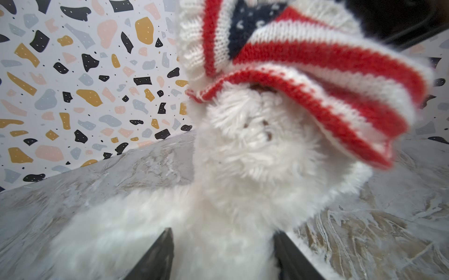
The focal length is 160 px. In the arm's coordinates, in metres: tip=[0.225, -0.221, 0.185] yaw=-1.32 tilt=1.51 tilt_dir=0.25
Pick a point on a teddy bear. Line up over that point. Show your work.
Teddy bear: at (304, 100)
Where the gripper would land: below the picture
Error right in the picture ≈ 0.037 m
Error up in the picture ≈ 0.003 m
Picture right, in the arm's axes = (cos(yaw), sin(yaw)) = (cos(-1.32), sin(-1.32)) = (0.248, -0.969)
Picture up, in the arm's axes = (-sin(yaw), cos(yaw)) = (0.969, 0.248)
Move = error right × picture right + error up × picture up = 0.037 × (0.248, -0.969) + 0.003 × (0.969, 0.248) = (0.012, -0.035) m
New position = tip + move = (0.225, -0.221) + (0.012, -0.035) = (0.237, -0.256) m
Length of the move = √(0.012² + (-0.035)²) = 0.037 m
Lined up before the move (within 0.02 m)? 0.037 ≥ 0.02, so no
